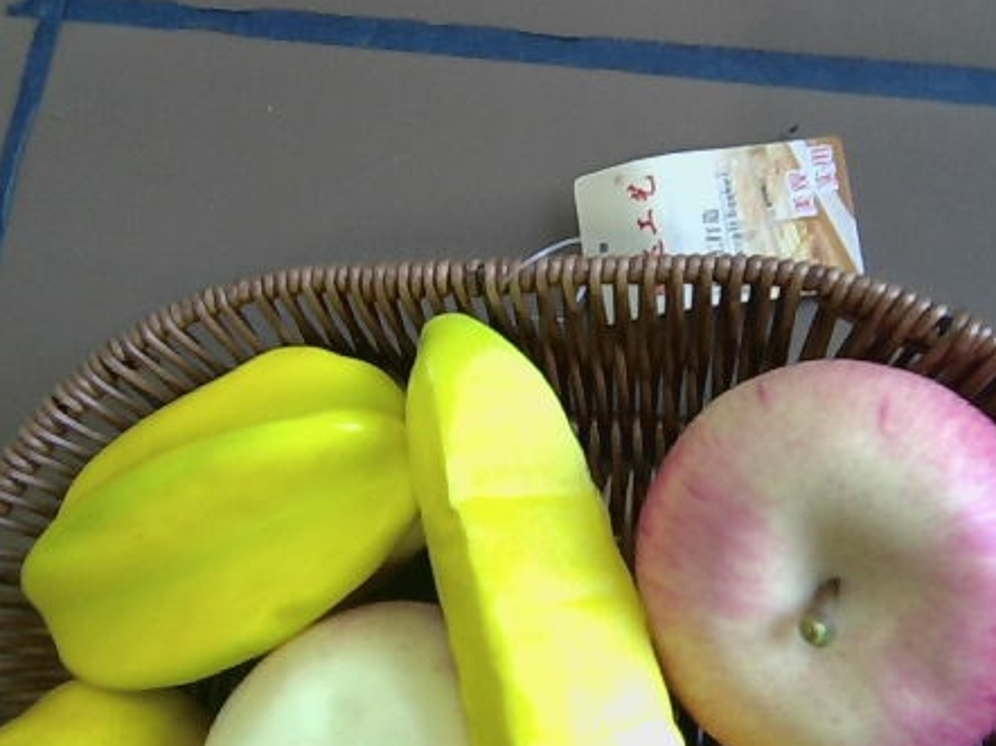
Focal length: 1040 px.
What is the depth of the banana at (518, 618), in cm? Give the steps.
True size ≈ 3.6 cm
Edges: (449, 634), (633, 592)
Size in the image = sqrt((633 - 449)^2 + (634 - 592)^2) = 189 px
Distance = focal length * true size / size in the image = 1040 * 3.6 / 189 = 19.8 cm
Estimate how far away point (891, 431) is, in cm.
18.6
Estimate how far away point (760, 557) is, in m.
0.19
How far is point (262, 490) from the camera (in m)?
0.22
